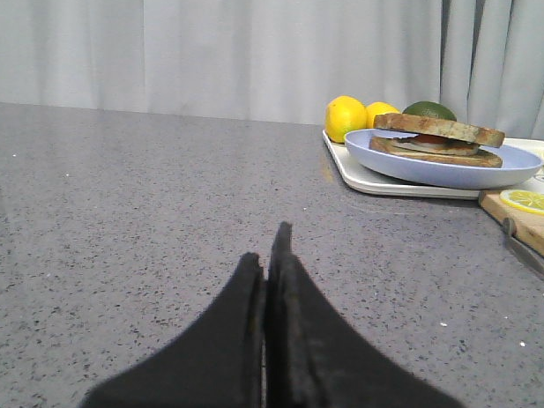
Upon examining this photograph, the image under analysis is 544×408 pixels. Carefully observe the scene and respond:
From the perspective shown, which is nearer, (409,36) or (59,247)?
(59,247)

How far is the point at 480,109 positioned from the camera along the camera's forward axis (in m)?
0.784

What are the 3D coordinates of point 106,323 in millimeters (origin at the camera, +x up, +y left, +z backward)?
(-68, 94, -250)

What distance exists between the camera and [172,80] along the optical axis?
2.476 feet

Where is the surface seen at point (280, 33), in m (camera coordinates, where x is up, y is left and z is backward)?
(0.289, -0.015, -0.727)

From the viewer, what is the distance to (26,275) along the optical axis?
288 mm

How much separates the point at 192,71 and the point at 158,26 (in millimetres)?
89

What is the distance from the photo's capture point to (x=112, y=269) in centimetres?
30.2

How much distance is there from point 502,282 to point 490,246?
0.060m

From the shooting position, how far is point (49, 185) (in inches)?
17.19

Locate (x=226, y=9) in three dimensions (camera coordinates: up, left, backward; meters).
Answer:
(0.323, 0.076, -0.709)

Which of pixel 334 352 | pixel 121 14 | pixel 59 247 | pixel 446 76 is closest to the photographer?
pixel 334 352

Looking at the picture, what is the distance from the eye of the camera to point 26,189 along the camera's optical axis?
424mm

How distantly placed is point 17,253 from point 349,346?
0.307 meters

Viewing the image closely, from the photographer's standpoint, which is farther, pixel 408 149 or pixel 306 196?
pixel 408 149

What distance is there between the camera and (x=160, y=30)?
0.720m

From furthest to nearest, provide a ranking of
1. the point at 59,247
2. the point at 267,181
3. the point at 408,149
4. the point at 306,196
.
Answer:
the point at 408,149 > the point at 267,181 > the point at 306,196 > the point at 59,247

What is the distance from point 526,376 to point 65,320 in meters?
0.256

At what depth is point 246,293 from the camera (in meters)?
0.096

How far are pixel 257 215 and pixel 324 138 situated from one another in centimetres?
29.5

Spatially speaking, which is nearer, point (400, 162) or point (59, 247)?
point (59, 247)

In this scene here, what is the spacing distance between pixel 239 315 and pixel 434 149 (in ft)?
1.546

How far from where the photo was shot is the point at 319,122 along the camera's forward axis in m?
0.792
